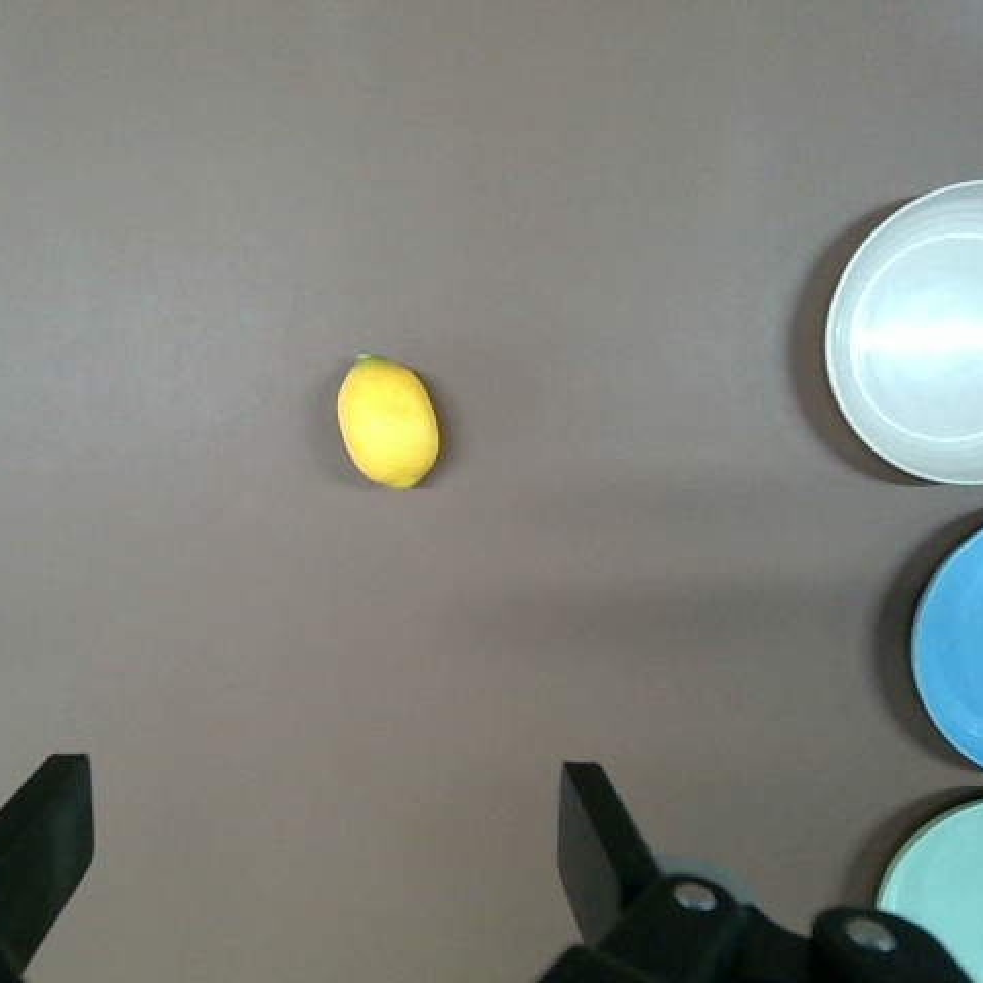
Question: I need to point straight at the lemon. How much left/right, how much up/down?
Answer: right by 1.5 cm / up by 8.9 cm

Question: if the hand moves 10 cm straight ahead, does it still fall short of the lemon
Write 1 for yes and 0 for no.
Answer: 1

